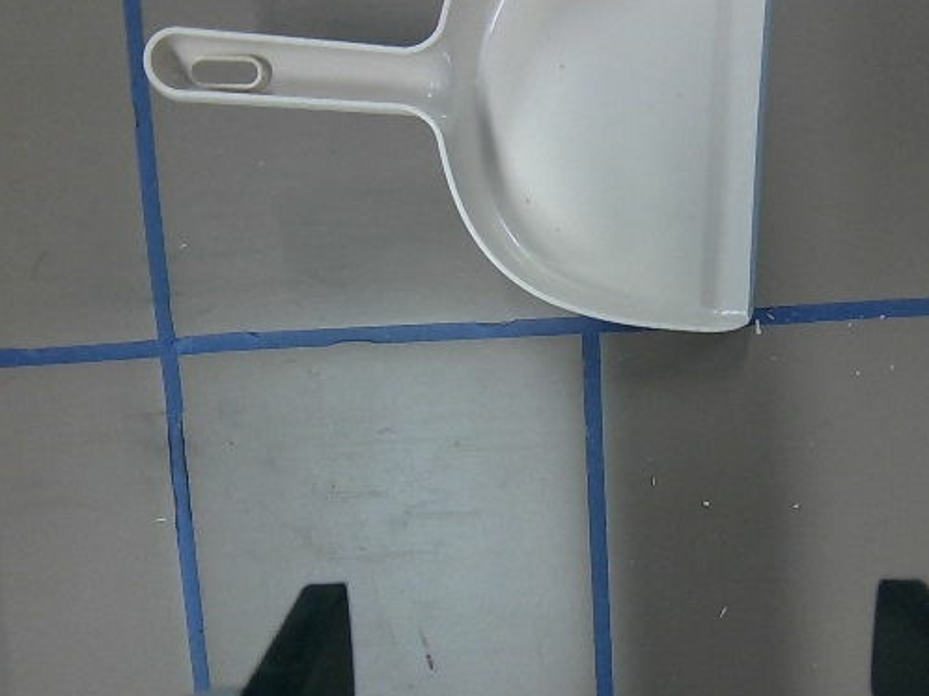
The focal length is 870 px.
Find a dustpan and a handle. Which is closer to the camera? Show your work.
Dustpan: at (586, 73), depth ~ 46.5 cm
Handle: at (193, 64), depth ~ 39.1 cm
Comparison: 39.1 < 46.5
Answer: handle
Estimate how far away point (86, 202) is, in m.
0.485
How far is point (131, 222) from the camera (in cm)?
48.5
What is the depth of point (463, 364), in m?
0.490
